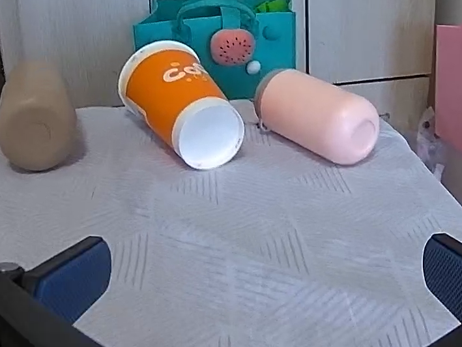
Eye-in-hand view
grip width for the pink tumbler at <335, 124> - 2 inches.
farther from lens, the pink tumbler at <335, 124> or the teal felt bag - The teal felt bag.
